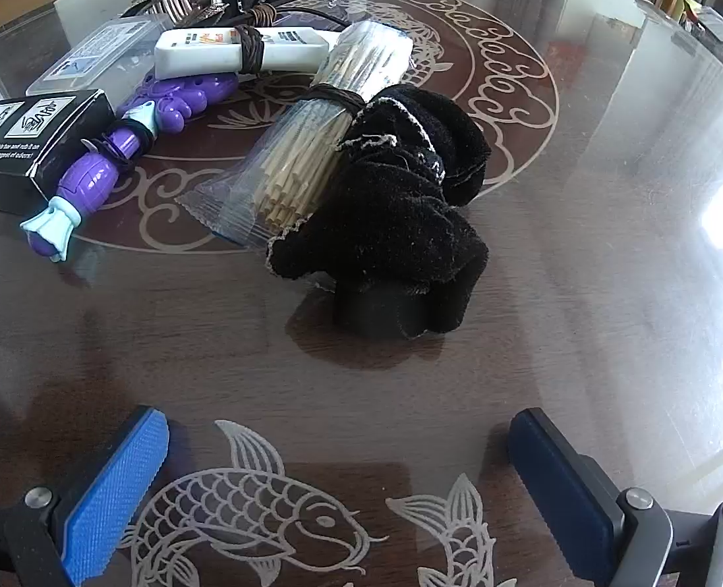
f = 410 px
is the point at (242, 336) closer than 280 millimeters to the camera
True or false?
true
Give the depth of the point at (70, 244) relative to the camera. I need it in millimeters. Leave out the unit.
141
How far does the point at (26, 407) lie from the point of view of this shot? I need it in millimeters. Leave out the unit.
106
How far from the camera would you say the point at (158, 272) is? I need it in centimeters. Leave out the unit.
13.6
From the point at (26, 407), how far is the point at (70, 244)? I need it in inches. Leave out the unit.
2.8
